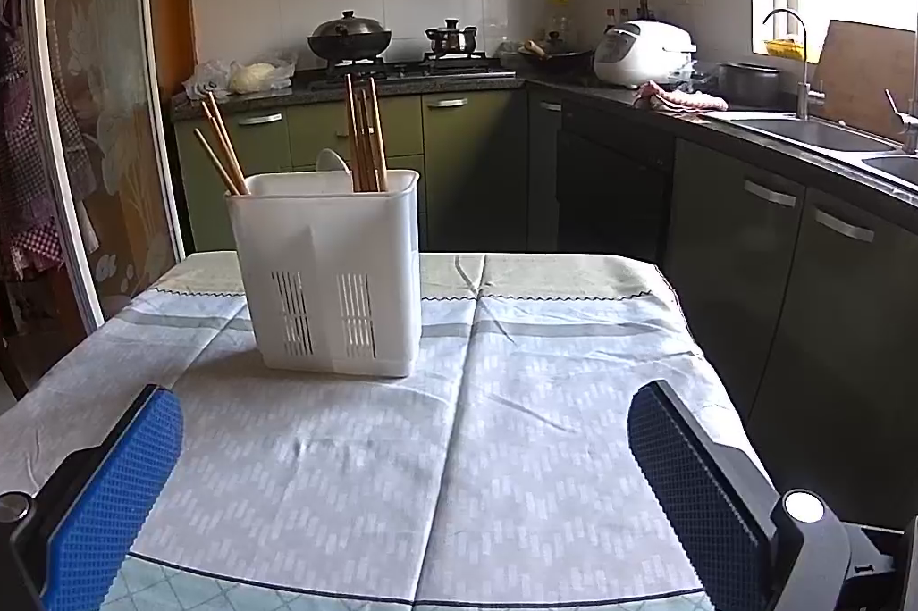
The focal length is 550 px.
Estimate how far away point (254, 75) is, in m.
1.960
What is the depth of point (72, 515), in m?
0.067
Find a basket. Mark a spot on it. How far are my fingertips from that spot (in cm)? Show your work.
Where the fingertips would meet: at (403, 393), depth ≈ 12.9 cm
Basket: at (325, 254), depth ≈ 40.2 cm
Forward = object depth - fingertip depth = 40.2 - 12.9 = 27.3 cm
Right of the fingertips ≈ -5.4 cm
Down from the fingertips ≈ -2.7 cm
Total distance = sqrt(forward^2 + right^2 + down^2) = sqrt(27.3^2 + (-5.4)^2 + (-2.7)^2) = 28.0 cm
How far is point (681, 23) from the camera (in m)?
1.692
